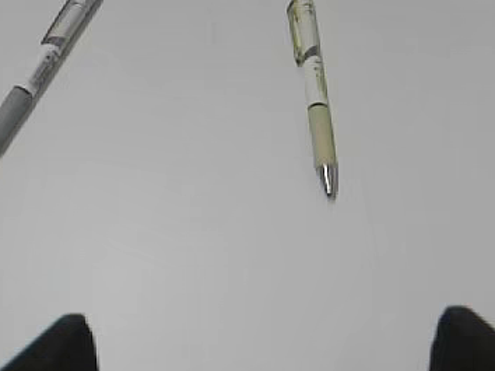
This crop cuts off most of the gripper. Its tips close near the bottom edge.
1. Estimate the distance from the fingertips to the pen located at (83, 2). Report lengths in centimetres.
Roughly 33.9 cm.
